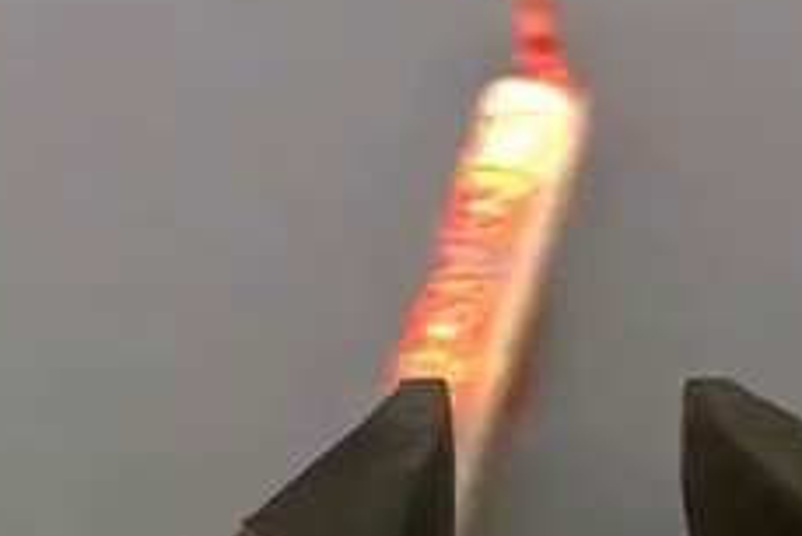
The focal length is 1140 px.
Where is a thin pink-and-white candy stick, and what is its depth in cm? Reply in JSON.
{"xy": [495, 243], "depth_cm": 13.1}
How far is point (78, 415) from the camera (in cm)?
13.2
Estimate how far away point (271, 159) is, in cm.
14.6
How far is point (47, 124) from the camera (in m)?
0.149
